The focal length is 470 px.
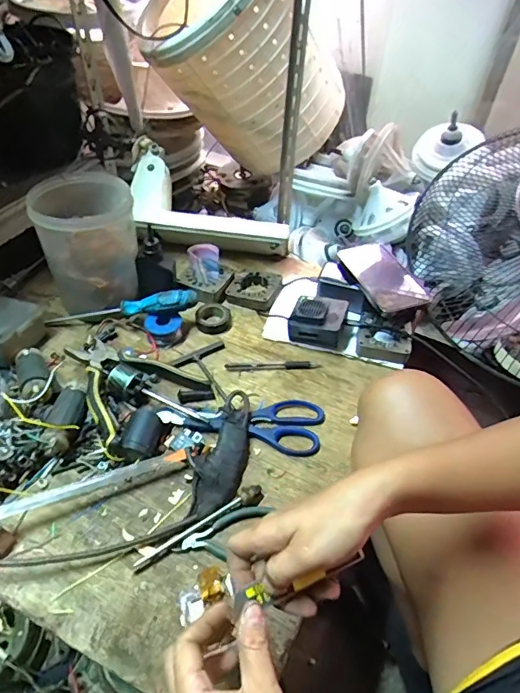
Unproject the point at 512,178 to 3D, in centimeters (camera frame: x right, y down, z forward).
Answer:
(47.8, -31.8, 88.8)

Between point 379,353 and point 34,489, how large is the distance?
0.476 metres

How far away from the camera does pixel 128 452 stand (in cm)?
53.8

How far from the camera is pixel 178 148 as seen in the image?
108.8 cm

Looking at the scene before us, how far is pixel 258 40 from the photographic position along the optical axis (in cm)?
76.5

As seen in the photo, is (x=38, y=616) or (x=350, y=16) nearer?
(x=38, y=616)

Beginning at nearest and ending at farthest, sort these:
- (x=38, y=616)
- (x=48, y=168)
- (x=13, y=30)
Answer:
(x=38, y=616)
(x=13, y=30)
(x=48, y=168)

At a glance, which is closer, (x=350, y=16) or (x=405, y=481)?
(x=405, y=481)

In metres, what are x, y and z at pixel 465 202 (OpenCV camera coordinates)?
(0.387, -0.271, 0.883)

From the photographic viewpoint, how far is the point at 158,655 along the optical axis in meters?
0.432

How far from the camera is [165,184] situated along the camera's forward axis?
846 mm

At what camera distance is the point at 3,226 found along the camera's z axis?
75.8 centimetres

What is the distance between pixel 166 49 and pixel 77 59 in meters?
0.183

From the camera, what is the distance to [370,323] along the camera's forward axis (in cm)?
69.5

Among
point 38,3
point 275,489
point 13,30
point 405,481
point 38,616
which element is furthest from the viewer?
point 38,3

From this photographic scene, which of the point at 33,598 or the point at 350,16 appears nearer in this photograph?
the point at 33,598

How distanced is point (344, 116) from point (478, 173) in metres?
0.386

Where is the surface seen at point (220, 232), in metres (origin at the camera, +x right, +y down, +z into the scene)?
(-0.066, -0.191, 0.784)

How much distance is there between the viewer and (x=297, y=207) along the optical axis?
104.3 cm

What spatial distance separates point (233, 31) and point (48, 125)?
1.223 ft

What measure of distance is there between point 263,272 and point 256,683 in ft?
1.963

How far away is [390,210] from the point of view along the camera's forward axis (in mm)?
943

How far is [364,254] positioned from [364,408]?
0.339 metres
